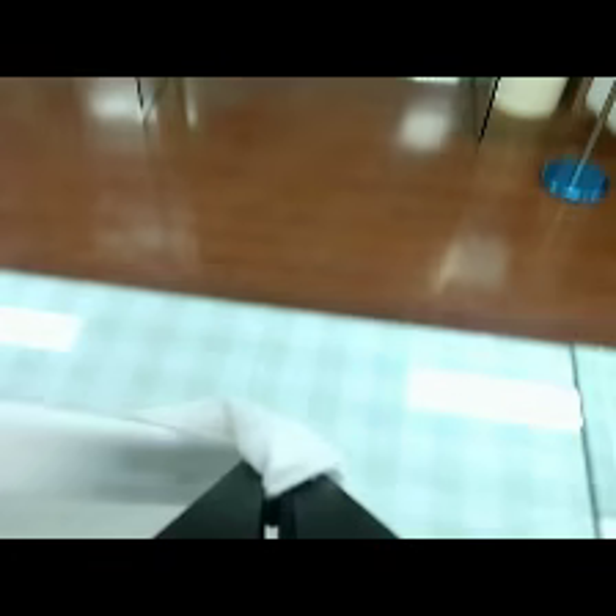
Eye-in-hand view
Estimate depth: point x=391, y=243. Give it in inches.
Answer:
The camera is 37.0 inches from point x=391, y=243.
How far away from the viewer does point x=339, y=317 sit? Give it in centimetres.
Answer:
Close to 85.3 centimetres.
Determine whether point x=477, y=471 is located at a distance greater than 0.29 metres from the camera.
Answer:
yes
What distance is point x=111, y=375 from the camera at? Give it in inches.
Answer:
31.4 inches from the camera.
